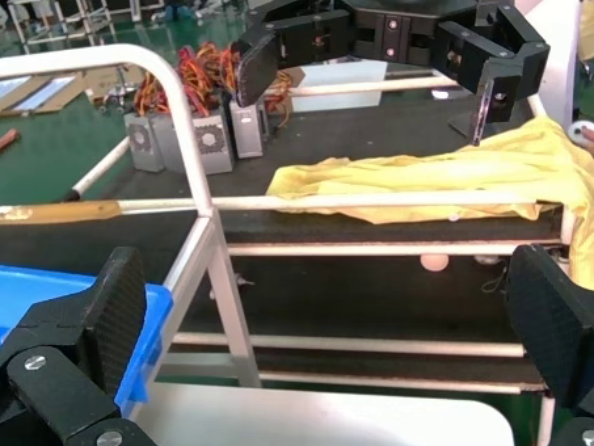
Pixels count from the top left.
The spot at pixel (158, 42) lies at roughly 5.2 meters from the camera.
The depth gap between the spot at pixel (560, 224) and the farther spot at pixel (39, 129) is 3.5 meters.
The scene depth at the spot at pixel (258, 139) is 1.5 meters.
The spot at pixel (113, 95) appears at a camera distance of 4.9 meters.
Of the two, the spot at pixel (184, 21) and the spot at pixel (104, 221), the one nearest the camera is the spot at pixel (104, 221).
